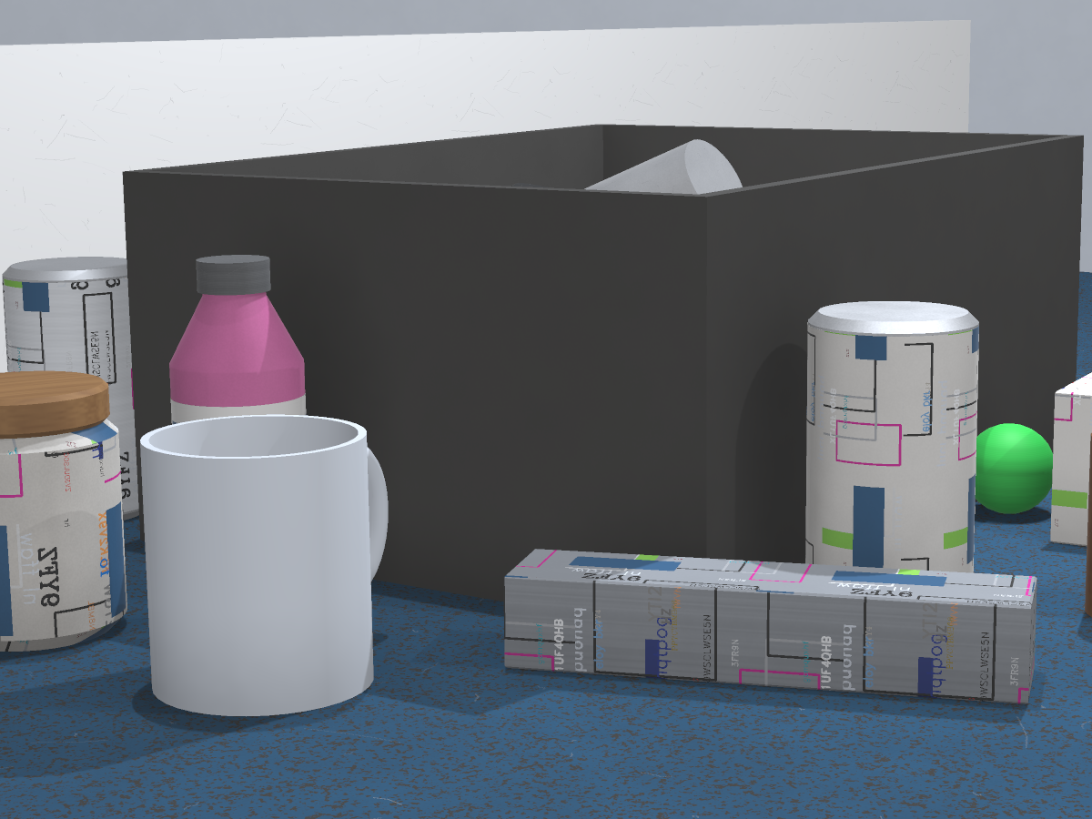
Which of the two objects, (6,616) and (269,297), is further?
(269,297)

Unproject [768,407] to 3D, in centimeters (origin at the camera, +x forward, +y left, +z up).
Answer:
(87.0, -8.9, 0.1)

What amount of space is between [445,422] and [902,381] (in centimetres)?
19.3

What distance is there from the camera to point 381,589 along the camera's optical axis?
0.918 metres

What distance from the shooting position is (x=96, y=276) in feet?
3.337

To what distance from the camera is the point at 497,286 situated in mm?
873

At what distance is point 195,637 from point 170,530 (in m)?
0.038

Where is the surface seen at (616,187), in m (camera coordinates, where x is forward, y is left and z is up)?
(1.133, -0.037, 0.115)

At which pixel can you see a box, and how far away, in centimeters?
(773, 624), 77.6 centimeters

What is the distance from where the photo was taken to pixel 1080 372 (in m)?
1.421

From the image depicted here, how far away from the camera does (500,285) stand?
872mm

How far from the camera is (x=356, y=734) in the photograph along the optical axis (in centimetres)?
73.5

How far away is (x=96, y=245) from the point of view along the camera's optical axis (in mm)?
1367

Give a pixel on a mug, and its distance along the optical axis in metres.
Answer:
[261,561], 0.746 metres

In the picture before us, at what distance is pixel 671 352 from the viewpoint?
833mm

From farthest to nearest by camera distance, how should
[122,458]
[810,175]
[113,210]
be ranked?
[113,210] → [810,175] → [122,458]

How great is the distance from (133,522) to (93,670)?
0.237 meters

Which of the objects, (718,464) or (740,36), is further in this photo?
(740,36)

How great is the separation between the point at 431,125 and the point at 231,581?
846 mm
